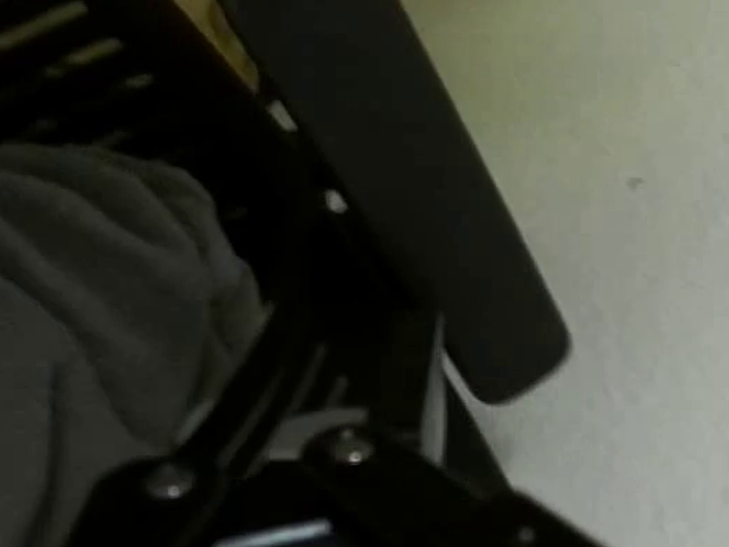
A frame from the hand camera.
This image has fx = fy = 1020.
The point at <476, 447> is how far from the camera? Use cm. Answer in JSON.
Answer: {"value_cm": 41.6}
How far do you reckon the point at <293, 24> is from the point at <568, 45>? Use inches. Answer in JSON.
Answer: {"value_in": 17.6}
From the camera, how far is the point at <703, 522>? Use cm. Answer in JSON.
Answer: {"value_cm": 48.5}
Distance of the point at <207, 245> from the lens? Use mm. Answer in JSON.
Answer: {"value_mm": 594}
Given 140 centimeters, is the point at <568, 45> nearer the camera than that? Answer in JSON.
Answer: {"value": true}
